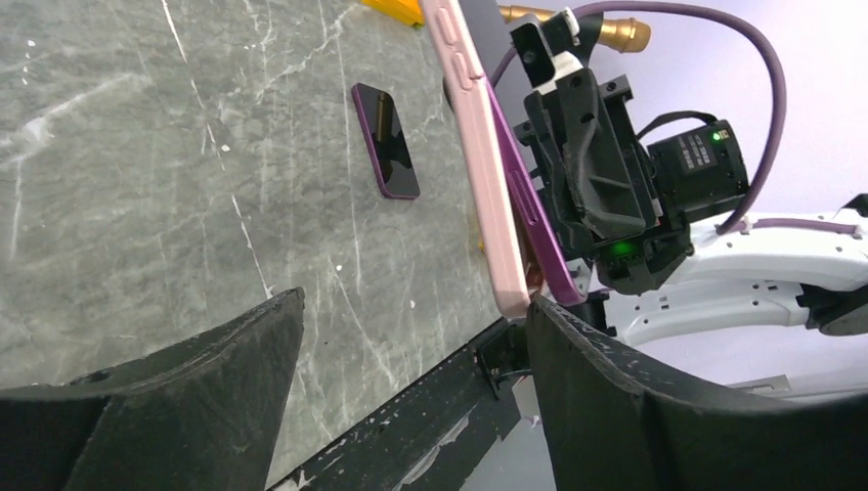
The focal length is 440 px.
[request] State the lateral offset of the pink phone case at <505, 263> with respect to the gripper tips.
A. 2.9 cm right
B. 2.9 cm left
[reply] A
